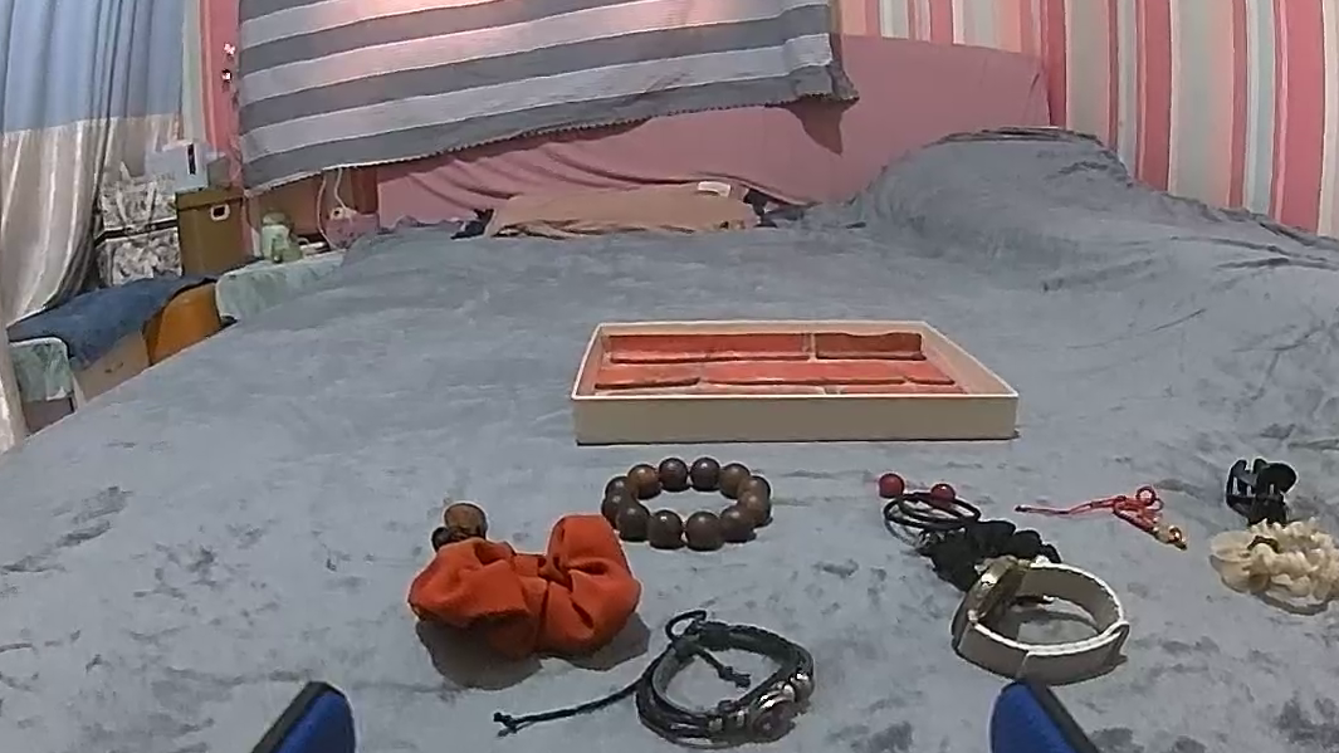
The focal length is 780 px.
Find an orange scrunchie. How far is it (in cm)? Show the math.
Position in the image: (572, 597)
Opposite edges: (424, 619), (630, 571)
Size in the image = √((630 - 424)² + (619 - 571)²) = 212 px
Physical size ≈ 8.8 cm
Depth = focal length × physical size / size in the image = 780 × 8.8 / 212 = 32.4 cm
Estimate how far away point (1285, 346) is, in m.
0.569
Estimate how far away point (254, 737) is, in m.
0.264
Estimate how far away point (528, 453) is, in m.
0.540
